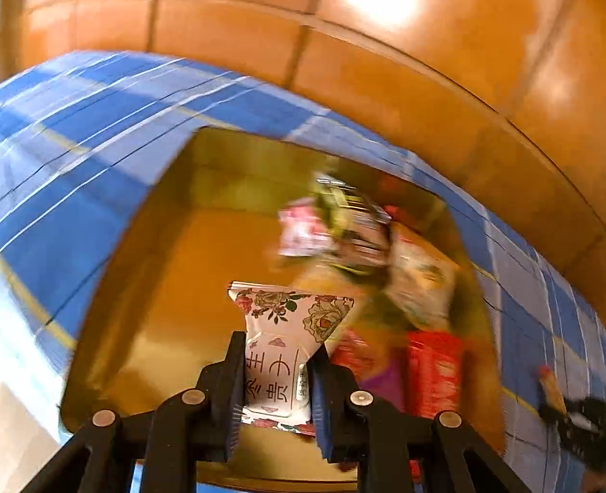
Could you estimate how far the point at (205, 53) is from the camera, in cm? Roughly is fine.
I'd say 53 centimeters.

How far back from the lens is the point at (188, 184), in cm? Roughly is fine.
About 27 centimeters.

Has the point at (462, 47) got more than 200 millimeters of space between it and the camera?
yes

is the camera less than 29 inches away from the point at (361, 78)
yes

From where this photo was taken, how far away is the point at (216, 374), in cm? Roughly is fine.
Around 8 centimeters.

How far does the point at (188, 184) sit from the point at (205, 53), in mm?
About 457 millimeters apart.

